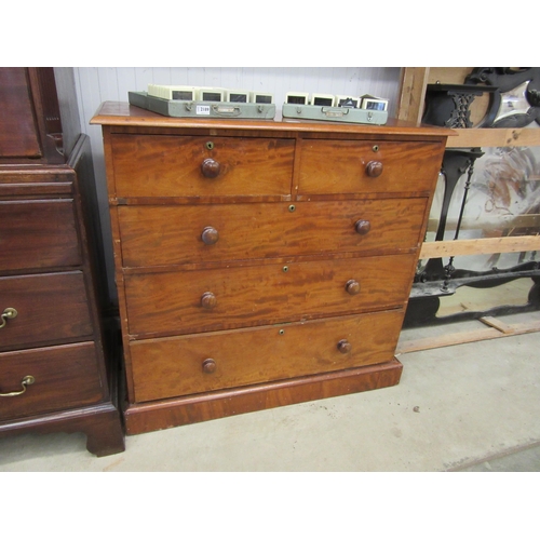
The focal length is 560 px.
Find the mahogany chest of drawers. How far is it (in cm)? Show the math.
Pixel: (260, 258)
Opposite edges: (124, 333), (442, 154)
Apparent span = √((442 − 124)² + (333 − 154)²) = 365 px
Actual span ≈ 125.1 cm
Depth = focal length × actual span / apparent span = 560 × 125.1 / 365 = 191.9 cm
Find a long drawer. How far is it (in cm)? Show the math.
Pixel: (267, 230)
Opposite edges: (120, 234), (420, 224)
Apparent span = √((420 − 120)² + (234 − 224)²) = 300 px
Actual span ≈ 100.4 cm
Depth = focal length × actual span / apparent span = 560 × 100.4 / 300 = 187.4 cm
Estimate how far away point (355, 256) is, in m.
2.029
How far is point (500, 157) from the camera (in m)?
2.669
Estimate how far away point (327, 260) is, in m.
1.999
